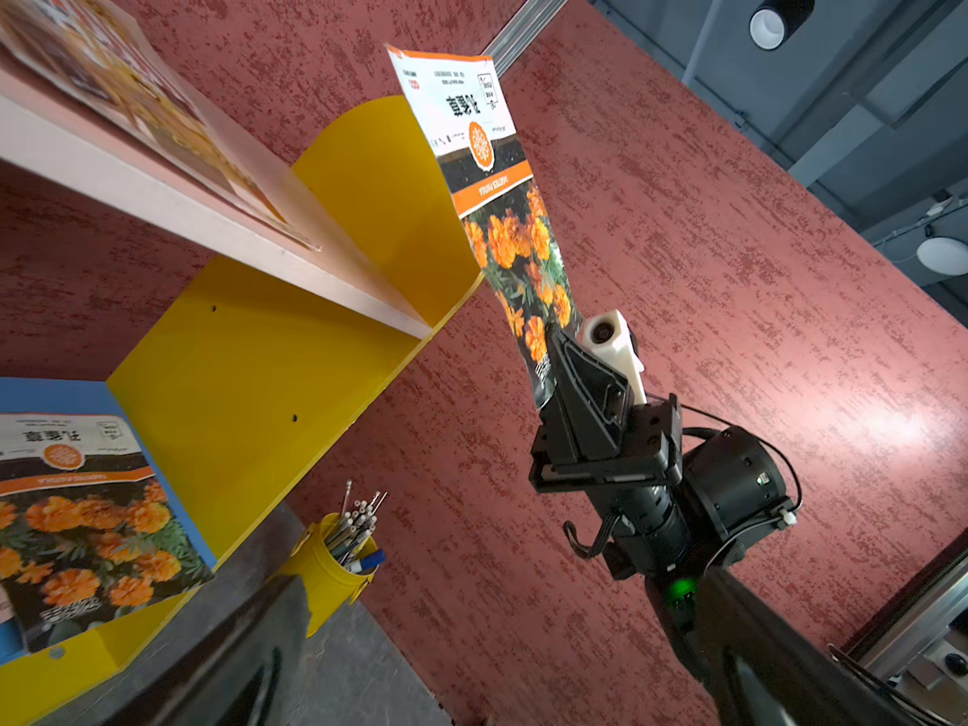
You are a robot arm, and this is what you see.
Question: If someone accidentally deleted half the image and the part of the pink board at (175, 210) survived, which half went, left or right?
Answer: right

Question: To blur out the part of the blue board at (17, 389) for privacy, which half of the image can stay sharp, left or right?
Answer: right

